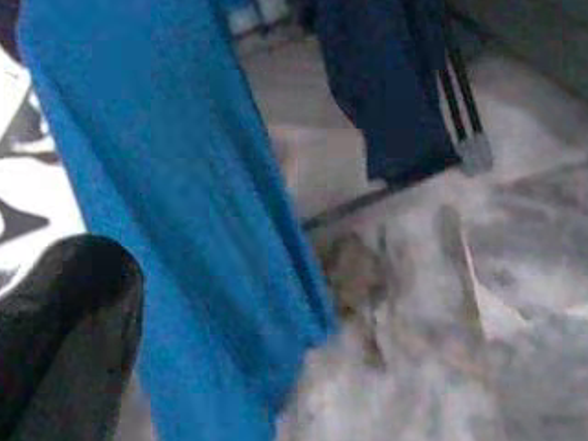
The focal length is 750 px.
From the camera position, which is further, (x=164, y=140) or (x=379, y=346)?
(x=379, y=346)

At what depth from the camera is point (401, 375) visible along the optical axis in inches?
37.66

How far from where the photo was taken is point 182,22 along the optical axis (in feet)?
1.916

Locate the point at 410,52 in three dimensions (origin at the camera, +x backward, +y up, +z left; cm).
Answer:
(-59.9, 13.5, -9.5)

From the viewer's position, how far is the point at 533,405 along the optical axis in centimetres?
88.3

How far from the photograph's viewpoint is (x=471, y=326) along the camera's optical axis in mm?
992

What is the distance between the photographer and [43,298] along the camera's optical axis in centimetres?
8.0

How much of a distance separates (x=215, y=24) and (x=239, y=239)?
18.8 centimetres

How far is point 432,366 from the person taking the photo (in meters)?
0.958

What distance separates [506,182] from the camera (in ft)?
3.913

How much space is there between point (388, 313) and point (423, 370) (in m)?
0.113

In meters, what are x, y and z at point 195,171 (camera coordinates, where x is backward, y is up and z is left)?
(-0.612, 0.039, 0.080)

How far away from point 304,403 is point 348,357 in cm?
8.9

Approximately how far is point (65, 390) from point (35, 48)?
441 mm

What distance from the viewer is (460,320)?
1002 mm

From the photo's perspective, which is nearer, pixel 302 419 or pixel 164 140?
pixel 164 140

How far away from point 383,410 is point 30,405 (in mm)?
898

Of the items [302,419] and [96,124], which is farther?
[302,419]

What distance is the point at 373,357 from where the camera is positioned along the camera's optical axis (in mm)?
989

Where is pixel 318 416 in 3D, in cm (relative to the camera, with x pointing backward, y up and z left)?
(-93.9, -25.1, -3.2)

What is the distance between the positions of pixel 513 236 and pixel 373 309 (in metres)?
0.243
